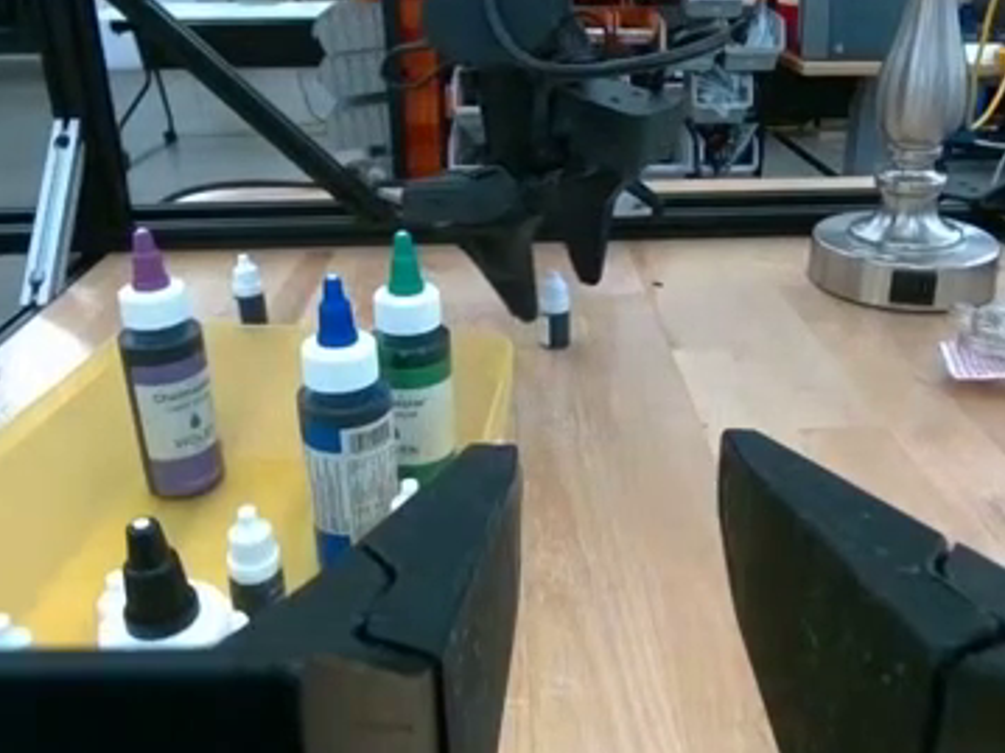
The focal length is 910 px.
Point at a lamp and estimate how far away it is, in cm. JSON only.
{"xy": [900, 258], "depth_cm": 59.3}
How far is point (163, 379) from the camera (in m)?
0.379
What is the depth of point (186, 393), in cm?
38.5
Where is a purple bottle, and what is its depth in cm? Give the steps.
Position in the image: (158, 342)
Edge pixels: (139, 231), (191, 494)
Apparent size = sqrt((191 - 139)^2 + (494 - 231)^2) = 268 px
Physical size ≈ 11.7 cm
Distance = focal length * physical size / apparent size = 910 * 11.7 / 268 = 39.7 cm
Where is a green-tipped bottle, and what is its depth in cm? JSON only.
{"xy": [407, 303], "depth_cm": 36.3}
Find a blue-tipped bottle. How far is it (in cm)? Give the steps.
Position in the image: (345, 398)
Edge pixels: (300, 424), (389, 413)
Apparent size = sqrt((389 - 300)^2 + (424 - 413)^2) = 90 px
Physical size ≈ 3.2 cm
Distance = focal length * physical size / apparent size = 910 * 3.2 / 90 = 32.4 cm
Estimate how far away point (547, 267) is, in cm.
68.3
